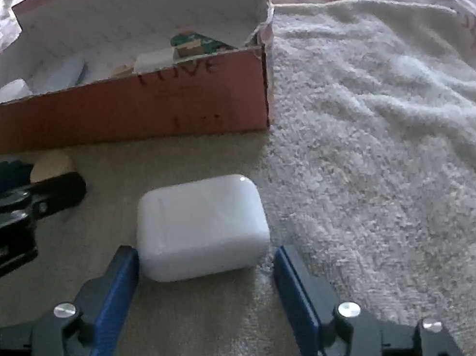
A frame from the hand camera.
**Question:** Compared with the spot now at the image centre, does the red-walled cardboard box at [118, 12] slip out of the picture later or earlier when the camera turns right?
**Answer:** earlier

**Question:** Which side of the image, right or left, is farther from the red-walled cardboard box at [118, 12]?
**Answer:** right

